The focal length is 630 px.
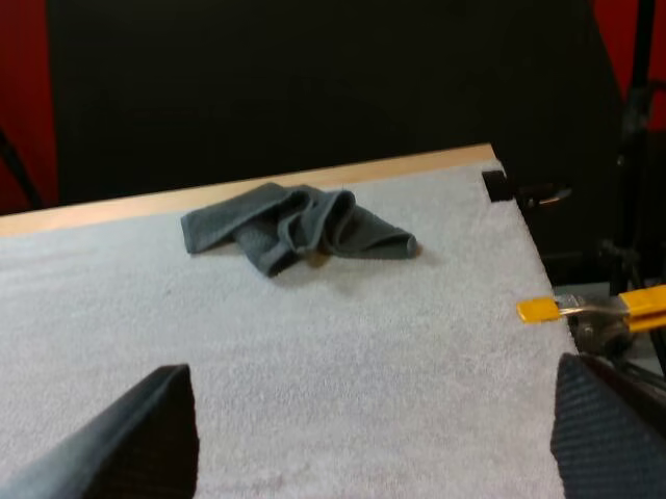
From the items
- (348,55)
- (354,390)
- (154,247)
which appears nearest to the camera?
(354,390)

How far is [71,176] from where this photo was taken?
1401 millimetres

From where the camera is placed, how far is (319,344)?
606mm

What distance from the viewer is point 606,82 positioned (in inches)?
51.17

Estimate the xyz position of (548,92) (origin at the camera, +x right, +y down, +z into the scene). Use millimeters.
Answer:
(423, -340, 1297)

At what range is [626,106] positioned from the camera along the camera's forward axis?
1.043 m

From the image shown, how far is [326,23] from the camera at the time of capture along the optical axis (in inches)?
47.20

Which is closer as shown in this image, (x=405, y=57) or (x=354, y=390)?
(x=354, y=390)

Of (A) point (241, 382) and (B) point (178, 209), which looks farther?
(B) point (178, 209)

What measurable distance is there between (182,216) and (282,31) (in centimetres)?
54.2

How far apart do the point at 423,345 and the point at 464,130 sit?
0.842 m

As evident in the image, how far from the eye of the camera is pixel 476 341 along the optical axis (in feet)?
1.893

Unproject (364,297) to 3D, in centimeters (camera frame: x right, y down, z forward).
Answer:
(2.5, 4.0, 64.7)

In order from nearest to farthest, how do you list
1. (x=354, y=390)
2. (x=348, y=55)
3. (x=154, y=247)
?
(x=354, y=390) < (x=154, y=247) < (x=348, y=55)

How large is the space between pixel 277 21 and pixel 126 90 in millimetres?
336

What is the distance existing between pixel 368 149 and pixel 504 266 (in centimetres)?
73.9

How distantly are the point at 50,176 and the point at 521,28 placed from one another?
1037 millimetres

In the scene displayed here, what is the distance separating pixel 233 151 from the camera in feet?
4.392

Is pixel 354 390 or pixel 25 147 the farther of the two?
pixel 25 147

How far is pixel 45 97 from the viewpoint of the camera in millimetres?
1289

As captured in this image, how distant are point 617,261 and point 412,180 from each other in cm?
65.0

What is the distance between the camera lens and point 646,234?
47.81 inches

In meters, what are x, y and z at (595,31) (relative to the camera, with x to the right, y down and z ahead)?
(0.494, -0.441, 1.237)
